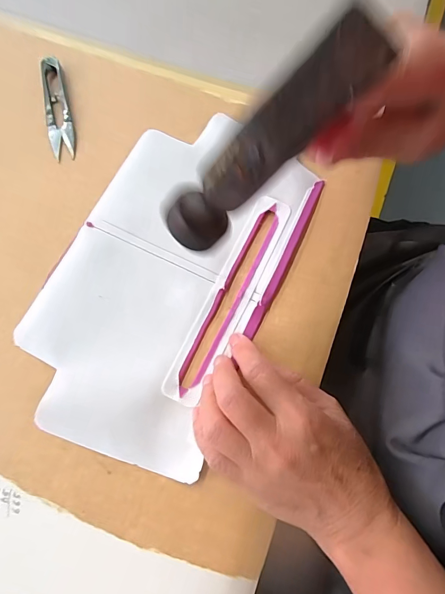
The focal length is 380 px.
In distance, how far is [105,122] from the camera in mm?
343

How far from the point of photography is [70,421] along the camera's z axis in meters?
0.271

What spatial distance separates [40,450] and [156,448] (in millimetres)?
82

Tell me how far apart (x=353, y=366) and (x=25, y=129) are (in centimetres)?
37.2

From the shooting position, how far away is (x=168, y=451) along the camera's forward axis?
0.263 metres

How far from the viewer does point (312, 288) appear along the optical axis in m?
0.302

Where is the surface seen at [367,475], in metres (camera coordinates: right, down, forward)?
(0.091, 0.111, 0.235)

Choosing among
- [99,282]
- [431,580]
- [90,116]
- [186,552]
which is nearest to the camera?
[431,580]

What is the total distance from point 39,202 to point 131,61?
163mm

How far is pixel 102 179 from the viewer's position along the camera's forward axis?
1.069 feet

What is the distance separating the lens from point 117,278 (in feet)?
0.980

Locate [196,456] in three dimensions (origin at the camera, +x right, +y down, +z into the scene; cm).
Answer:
(-1.8, 11.0, 26.0)

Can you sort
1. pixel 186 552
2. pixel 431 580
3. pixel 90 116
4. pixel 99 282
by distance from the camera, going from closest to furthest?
pixel 431 580, pixel 186 552, pixel 99 282, pixel 90 116

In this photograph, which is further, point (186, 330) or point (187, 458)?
point (186, 330)

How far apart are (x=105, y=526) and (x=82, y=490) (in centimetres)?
2.8

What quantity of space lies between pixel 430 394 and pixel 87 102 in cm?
37.0

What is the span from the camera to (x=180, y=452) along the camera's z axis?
0.262 metres

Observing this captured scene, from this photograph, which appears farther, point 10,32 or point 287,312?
point 10,32

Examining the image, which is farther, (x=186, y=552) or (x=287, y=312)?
(x=287, y=312)

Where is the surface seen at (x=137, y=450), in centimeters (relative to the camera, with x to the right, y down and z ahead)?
(-6.0, 10.8, 26.5)

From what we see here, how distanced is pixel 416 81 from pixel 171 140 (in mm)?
217

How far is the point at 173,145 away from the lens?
1.099 ft

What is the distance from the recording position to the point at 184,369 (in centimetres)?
28.2
